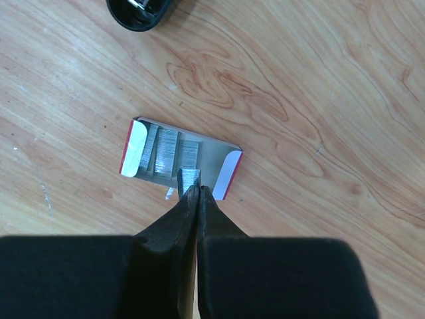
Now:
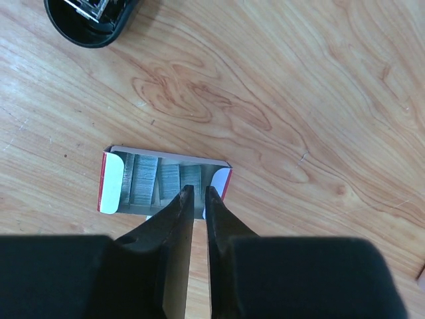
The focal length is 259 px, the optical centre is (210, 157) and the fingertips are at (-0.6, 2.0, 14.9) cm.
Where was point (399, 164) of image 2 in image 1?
[420, 170]
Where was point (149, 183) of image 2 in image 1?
[170, 157]
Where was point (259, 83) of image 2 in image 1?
[279, 76]
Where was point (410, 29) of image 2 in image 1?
out of view
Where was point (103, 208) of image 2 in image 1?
[124, 171]
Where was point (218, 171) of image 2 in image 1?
[231, 152]
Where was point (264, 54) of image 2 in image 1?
[285, 49]
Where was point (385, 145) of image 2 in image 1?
[405, 148]
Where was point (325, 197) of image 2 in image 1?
[340, 194]
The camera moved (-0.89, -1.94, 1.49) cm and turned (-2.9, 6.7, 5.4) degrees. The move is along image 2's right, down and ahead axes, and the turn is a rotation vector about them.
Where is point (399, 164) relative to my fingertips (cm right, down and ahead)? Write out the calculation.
In image 1: (420, 170)
Lens distortion: small
Corrected for the turn = (420, 170) rotated by (2.9, -6.7, -5.4) degrees = (374, 139)
Shift in x = 374 - 399 = -25 px
Pixels from centre = 374 - 210 = 164 px
Depth = (focal length · move right - pixels from centre · move ahead) / shift = (259 · (-0.89) - 164 · 1.49) / (-25) = (-230.51 - 244.36) / (-25) = -474.87 / (-25) = 19.0 cm
Right of the camera = (x - centre x) · depth / focal length = (399 - 210) · 19.0 / 259 = 13.9 cm
Down from the camera = (y - centre y) · depth / focal length = (164 - 157) · 19.0 / 259 = 0.5 cm
Offset = (right, down, depth) - fingertips = (13.9, 0.5, 19.0) - (-0.6, 2.0, 14.9) = (14.5, -1.5, 4.1) cm
Between the fingers? no
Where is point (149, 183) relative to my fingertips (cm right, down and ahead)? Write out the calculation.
In image 1: (170, 157)
Lens distortion: small
Corrected for the turn = (170, 157) rotated by (2.9, -6.7, -5.4) degrees = (138, 149)
Shift in y = 149 - 183 = -34 px
Pixels from centre = 149 - 157 = -8 px
Depth = (focal length · move down - pixels from centre · move ahead) / shift = (259 · (-1.94) - (-8) · 1.49) / (-34) = (-502.46 - (-11.92)) / (-34) = -490.54 / (-34) = 14.4 cm
Right of the camera = (x - centre x) · depth / focal length = (149 - 210) · 14.4 / 259 = -3.4 cm
Down from the camera = (y - centre y) · depth / focal length = (183 - 157) · 14.4 / 259 = 1.4 cm
Offset = (right, down, depth) - fingertips = (-3.4, 1.4, 14.4) - (-0.6, 2.0, 14.9) = (-2.8, -0.6, -0.5) cm
Between the fingers? maybe
